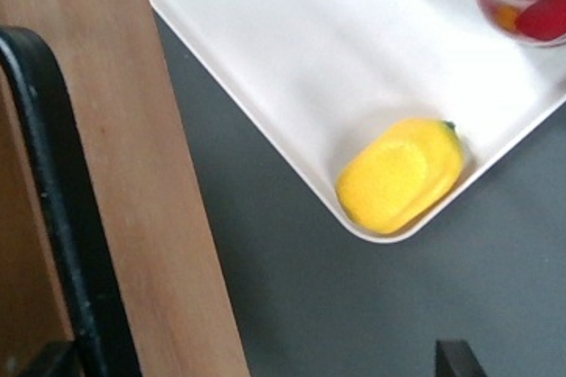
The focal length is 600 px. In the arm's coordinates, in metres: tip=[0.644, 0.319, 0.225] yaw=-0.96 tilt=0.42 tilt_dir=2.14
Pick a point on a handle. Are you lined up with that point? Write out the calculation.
Handle: at (72, 255)
Where the gripper would land: (422, 201)
Error right in the image: about -0.031 m
Error up in the image: about 0.030 m, ignoring height (the point only appears below the landing spot because of the viewpoint)
Image right, in the arm's axes = (cos(yaw), sin(yaw)) = (cos(-0.96), sin(-0.96)) = (0.574, -0.819)
Image up, in the arm's axes = (-sin(yaw), cos(yaw)) = (0.819, 0.574)
Move = error right * image right + error up * image up = -0.031 * (0.574, -0.819) + 0.030 * (0.819, 0.574) = (0.007, 0.043) m
New position = tip + move = (0.644, 0.319) + (0.007, 0.043) = (0.651, 0.362) m
Distance to move = sqrt(0.007^2 + 0.043^2) = 0.044 m
Lined up (within 0.02 m)? 0.044 >= 0.02, so no
